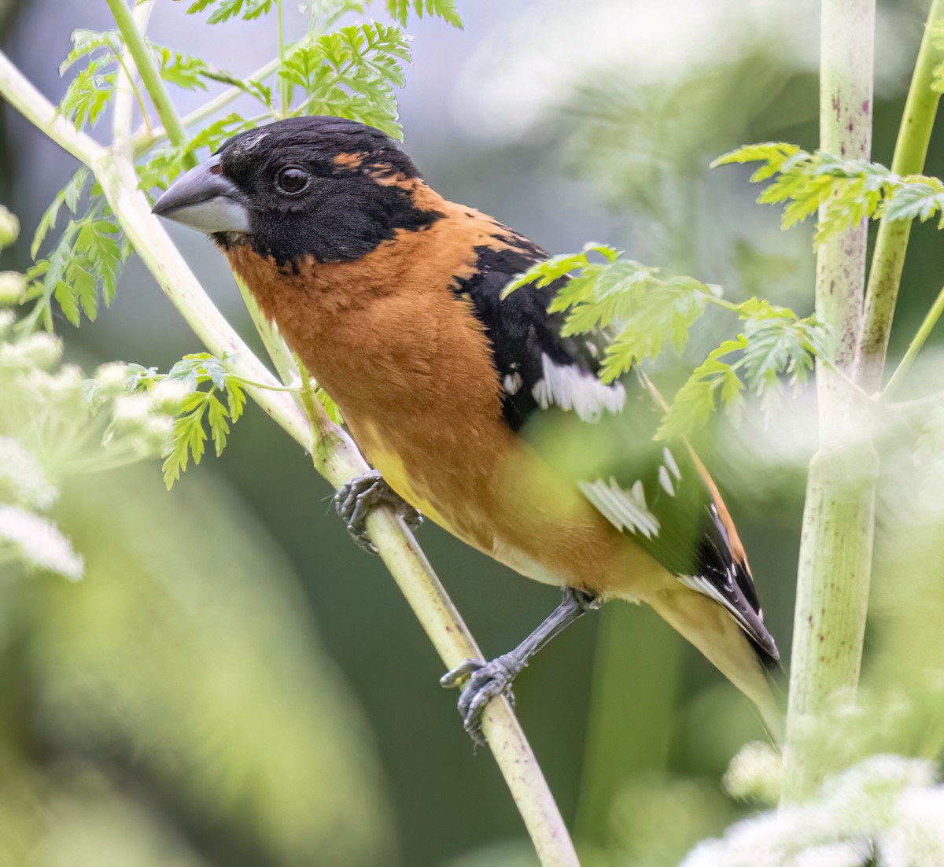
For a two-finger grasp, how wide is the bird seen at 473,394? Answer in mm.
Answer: 68
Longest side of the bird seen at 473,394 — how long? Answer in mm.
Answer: 170
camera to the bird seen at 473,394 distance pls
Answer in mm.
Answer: 345
